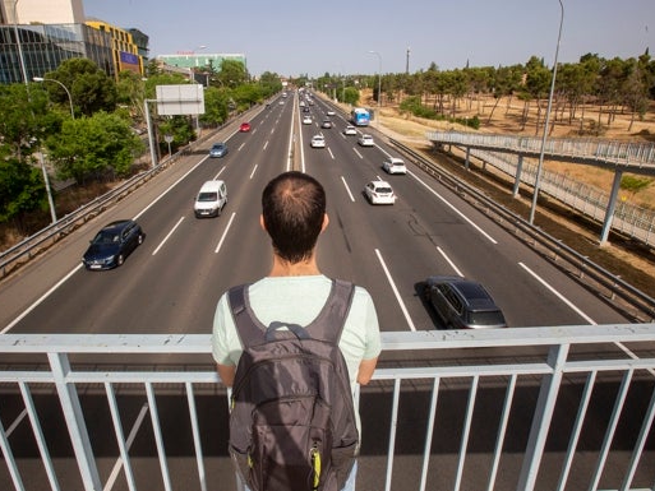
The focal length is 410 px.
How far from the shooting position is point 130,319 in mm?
13371

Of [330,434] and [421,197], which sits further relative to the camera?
[421,197]

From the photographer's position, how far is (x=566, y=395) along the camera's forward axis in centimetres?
977

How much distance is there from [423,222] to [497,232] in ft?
12.9

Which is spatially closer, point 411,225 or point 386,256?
point 386,256

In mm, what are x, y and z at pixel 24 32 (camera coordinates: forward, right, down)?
(77467, -57449, -40507)

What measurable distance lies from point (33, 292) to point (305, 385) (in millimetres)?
17664

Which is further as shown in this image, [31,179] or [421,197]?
[421,197]

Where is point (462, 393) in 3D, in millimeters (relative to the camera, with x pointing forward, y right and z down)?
(10274, 3347, 3661)

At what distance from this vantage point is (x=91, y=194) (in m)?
32.7

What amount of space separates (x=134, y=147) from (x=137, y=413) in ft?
101

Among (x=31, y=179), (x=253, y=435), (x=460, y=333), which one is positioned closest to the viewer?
(x=253, y=435)

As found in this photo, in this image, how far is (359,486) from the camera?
681 cm

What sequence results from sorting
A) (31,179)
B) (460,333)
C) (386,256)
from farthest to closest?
(31,179)
(386,256)
(460,333)

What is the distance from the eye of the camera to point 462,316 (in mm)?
12009

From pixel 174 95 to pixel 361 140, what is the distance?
20742mm

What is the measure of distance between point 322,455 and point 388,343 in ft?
2.22

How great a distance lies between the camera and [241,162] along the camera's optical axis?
1584 inches

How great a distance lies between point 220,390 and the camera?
32.8 ft

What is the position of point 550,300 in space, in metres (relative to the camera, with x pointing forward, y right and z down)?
(14.93, 8.00, 1.96)

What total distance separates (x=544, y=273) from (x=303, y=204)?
1772cm

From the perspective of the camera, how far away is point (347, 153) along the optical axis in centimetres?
4422

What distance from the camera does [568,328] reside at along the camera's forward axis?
2265 millimetres
